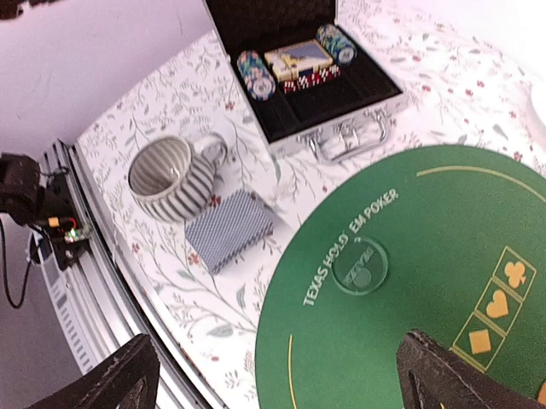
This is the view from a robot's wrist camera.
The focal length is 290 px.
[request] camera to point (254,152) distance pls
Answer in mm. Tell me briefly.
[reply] Looking through the camera, point (254,152) is about 383 mm away.
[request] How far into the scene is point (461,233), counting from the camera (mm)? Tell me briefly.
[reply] Measured from the camera, point (461,233) is 283 mm away.
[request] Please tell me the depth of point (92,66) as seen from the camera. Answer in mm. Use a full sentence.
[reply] The estimated depth of point (92,66) from the camera is 469 mm.
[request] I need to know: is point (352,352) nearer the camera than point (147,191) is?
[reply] Yes.
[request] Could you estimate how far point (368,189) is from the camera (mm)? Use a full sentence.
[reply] Relative to the camera, point (368,189) sits at a depth of 328 mm.
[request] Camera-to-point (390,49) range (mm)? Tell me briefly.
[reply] By my estimate, point (390,49) is 425 mm from the camera.
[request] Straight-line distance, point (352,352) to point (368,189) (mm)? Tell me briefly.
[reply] The distance of point (352,352) from point (368,189) is about 183 mm.
